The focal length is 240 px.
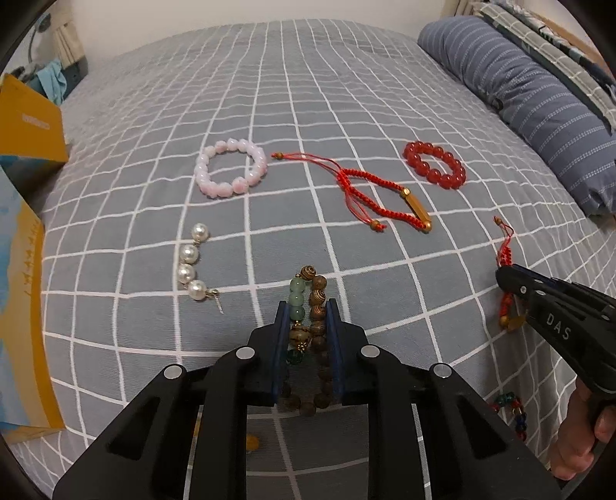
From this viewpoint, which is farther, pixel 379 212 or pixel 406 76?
pixel 406 76

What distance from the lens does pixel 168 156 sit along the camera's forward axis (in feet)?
0.647

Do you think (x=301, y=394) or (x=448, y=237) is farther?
(x=448, y=237)

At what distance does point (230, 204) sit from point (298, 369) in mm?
120

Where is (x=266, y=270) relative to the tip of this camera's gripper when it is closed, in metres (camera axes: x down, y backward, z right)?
(-0.024, -0.006, -0.023)

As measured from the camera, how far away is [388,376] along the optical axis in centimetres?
6.1

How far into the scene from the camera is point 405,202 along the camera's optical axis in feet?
0.572

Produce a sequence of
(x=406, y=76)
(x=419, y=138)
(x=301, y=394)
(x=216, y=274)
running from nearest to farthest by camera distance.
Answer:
(x=301, y=394), (x=216, y=274), (x=419, y=138), (x=406, y=76)

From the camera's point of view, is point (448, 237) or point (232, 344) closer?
point (232, 344)

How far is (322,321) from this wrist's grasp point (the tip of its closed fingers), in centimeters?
2.3

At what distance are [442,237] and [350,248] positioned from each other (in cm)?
7.7

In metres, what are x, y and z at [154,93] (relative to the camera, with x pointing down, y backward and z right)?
(-0.319, -0.321, -0.305)

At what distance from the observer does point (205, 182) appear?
16.9 cm

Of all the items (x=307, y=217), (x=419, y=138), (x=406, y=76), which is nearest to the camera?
(x=307, y=217)

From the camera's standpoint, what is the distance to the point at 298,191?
0.172 meters

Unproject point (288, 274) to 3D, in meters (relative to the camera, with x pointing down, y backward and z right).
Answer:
(0.013, -0.136, -0.010)

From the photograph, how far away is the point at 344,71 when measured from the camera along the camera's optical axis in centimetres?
38.2

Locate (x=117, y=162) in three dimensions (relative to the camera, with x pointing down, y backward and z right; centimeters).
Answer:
(-10.4, -19.4, -21.8)

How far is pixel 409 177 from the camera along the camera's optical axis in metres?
0.194

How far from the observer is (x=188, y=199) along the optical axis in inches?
6.54

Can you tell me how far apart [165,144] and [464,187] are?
0.323 metres

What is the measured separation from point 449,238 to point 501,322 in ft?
0.258

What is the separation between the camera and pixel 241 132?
0.221 m

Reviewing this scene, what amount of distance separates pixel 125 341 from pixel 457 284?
22.2 cm

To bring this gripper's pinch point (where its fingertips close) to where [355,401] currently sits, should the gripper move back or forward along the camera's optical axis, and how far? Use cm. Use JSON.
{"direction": "back", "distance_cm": 6.9}

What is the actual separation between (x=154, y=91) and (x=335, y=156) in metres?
0.440

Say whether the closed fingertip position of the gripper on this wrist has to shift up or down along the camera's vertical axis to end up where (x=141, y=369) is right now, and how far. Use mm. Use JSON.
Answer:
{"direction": "down", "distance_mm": 35}
